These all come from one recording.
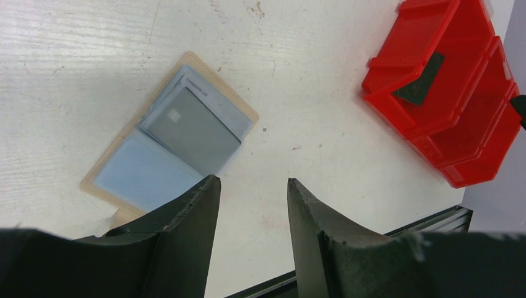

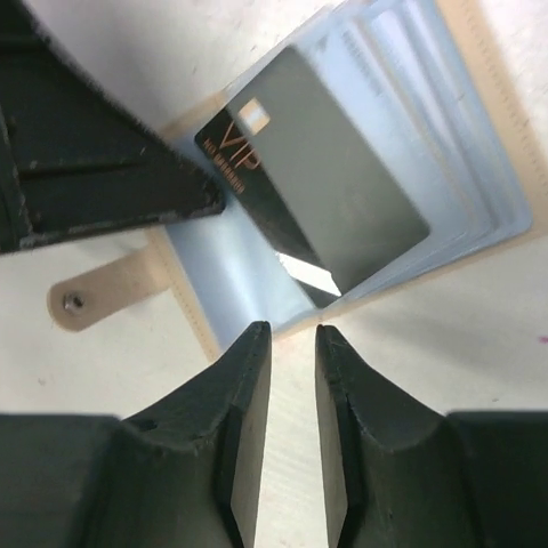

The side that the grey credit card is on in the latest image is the right.
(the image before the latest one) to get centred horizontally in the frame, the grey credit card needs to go right.
